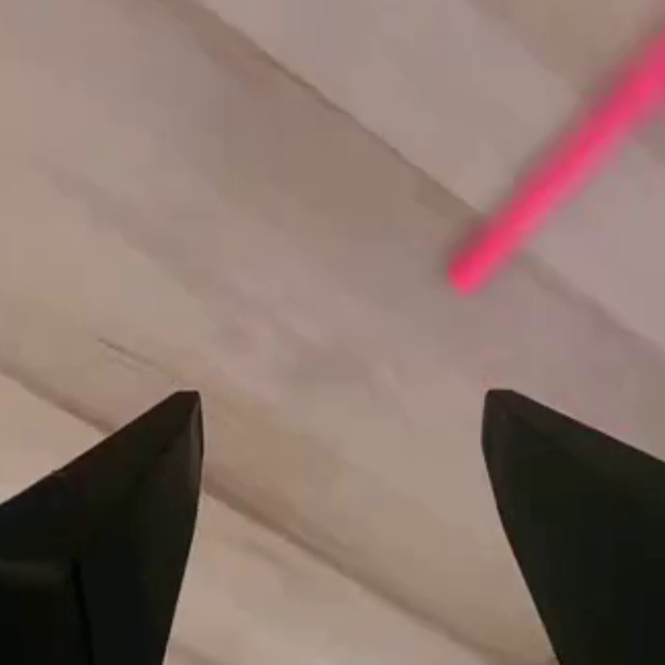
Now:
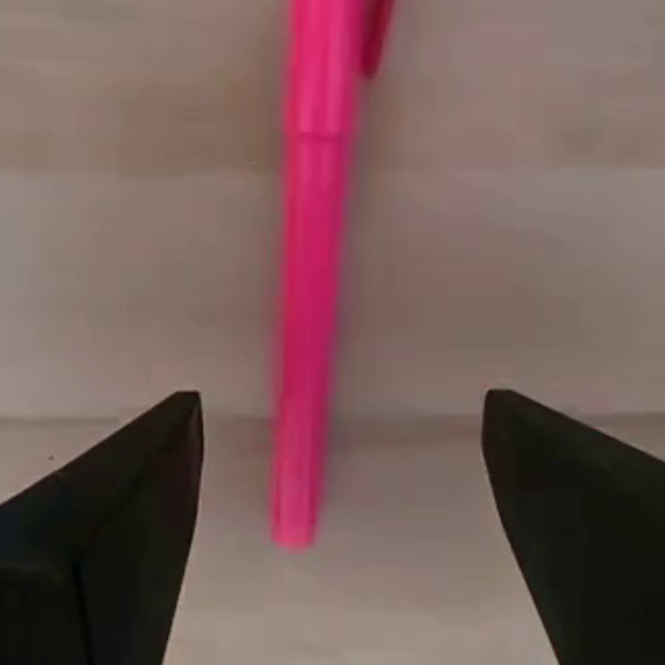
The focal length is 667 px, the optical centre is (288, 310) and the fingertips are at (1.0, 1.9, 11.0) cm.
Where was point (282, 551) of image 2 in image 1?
[452, 291]
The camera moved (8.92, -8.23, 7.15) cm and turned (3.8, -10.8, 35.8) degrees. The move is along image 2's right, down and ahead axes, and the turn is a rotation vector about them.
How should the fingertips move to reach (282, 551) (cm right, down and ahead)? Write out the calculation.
Same point in image 1: (452, 291)
Lens distortion: small
With the camera's turn undone = (452, 291) rotated by (-3.8, 10.8, -35.8) degrees = (552, 195)
Parallax in y = 195 − 551 = -356 px
Pixels from centre = 195 − 310 = -115 px
Depth = (focal length × move down − pixels from centre × move ahead) / parallax = (667 × (-8.23) − (-115) × 7.15) / (-356) = (-5489.41 − (-822.25)) / (-356) = -4667.16 / (-356) = 13.1 cm
Right of the camera = (x − centre x) × depth / focal length = (282 − 288) × 13.1 / 667 = -0.1 cm
Down from the camera = (y − centre y) × depth / focal length = (551 − 310) × 13.1 / 667 = 4.7 cm
From the fingertips = (right, down, depth) − fingertips = (-0.1, 4.7, 13.1) − (1.0, 1.9, 11.0) = (-1.1, 2.8, 2.1) cm
Between the fingers? no
